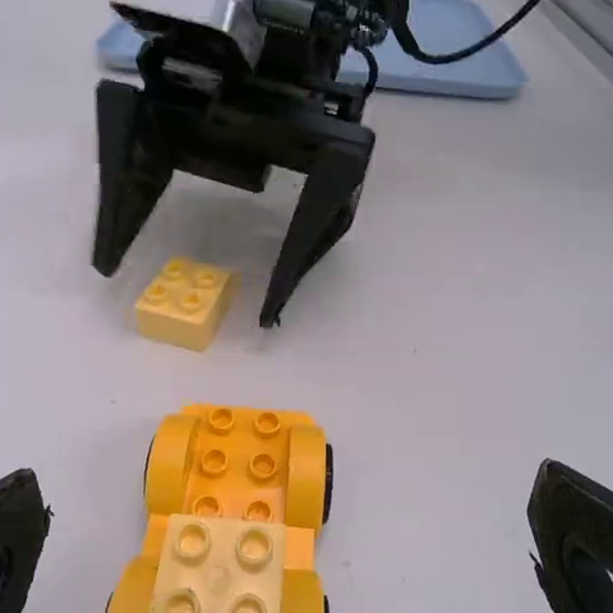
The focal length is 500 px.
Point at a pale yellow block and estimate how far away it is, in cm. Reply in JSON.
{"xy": [220, 565], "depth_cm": 12.7}
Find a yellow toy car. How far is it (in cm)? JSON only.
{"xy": [238, 479], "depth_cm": 16.1}
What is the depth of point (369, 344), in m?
0.23
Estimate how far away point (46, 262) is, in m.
0.26
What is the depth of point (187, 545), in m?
0.13
